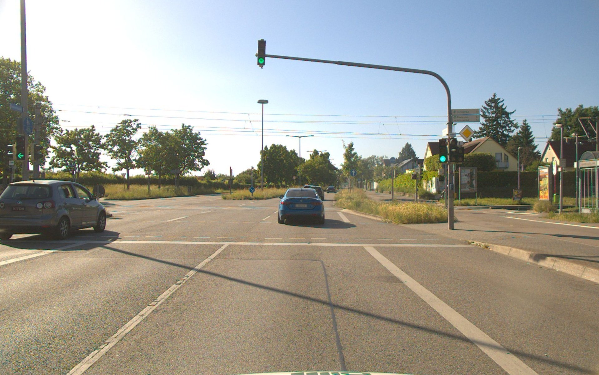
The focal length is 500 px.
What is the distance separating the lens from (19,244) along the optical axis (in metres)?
12.4

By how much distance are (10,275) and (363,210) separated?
20615 mm

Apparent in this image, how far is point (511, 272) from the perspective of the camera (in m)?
8.87

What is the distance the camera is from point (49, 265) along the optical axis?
30.3 ft

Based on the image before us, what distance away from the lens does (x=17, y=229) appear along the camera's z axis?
41.8 ft

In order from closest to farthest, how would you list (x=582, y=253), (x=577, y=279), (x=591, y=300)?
(x=591, y=300) → (x=577, y=279) → (x=582, y=253)

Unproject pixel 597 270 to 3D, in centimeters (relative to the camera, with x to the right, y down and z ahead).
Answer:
(504, 140, 867)

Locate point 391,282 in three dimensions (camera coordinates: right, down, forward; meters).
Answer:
(1.39, 1.49, 8.10)

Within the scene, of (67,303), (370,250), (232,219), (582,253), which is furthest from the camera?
(232,219)

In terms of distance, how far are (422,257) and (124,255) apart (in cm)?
636

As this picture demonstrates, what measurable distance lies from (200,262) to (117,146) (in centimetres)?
7415

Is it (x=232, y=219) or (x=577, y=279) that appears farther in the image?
(x=232, y=219)

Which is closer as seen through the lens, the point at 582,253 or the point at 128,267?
the point at 128,267

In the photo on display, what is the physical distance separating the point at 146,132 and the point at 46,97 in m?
26.9

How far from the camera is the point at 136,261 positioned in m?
9.80

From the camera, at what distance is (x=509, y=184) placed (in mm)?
51236

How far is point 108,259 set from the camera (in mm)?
9969

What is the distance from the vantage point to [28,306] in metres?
6.16

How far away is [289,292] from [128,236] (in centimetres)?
864

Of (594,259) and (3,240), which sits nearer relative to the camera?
(594,259)

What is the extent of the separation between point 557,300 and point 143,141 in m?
76.9

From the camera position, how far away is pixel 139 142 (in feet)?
262

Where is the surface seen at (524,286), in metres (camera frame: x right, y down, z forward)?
(3.44, 1.51, 7.85)
